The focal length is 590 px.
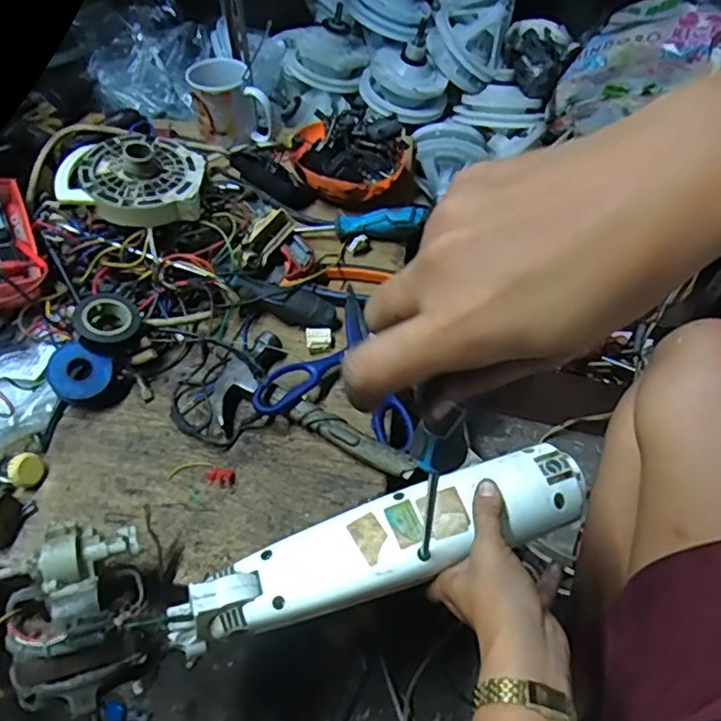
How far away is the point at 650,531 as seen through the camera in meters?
0.51

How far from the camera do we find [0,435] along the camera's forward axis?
52.0 centimetres

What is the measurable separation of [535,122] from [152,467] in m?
0.73

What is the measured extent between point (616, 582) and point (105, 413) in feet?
1.64

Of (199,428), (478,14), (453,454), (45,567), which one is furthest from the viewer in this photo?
(478,14)

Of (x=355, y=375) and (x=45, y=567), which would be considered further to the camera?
(x=45, y=567)

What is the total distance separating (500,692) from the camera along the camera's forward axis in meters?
0.32

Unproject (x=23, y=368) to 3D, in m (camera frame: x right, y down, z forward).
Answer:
(-0.321, 0.008, 0.563)

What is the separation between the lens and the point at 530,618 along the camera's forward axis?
1.148 feet

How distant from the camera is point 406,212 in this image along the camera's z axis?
0.68 metres

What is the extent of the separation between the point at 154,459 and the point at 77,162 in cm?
32.3

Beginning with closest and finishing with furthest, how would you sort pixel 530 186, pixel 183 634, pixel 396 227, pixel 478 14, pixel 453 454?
pixel 530 186
pixel 453 454
pixel 183 634
pixel 396 227
pixel 478 14

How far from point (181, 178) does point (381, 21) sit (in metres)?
0.49

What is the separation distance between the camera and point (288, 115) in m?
0.97

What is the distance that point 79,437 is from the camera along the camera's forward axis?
53.6 centimetres

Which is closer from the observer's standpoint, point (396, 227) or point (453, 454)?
point (453, 454)

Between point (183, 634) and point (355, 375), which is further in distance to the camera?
point (183, 634)

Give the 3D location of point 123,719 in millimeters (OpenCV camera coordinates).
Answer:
(-274, 415, 684)

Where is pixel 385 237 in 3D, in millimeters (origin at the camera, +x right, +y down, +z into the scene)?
(29, -144, 693)

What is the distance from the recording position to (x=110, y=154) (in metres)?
0.61

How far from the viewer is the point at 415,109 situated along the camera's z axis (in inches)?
35.54

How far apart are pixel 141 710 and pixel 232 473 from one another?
0.38 m
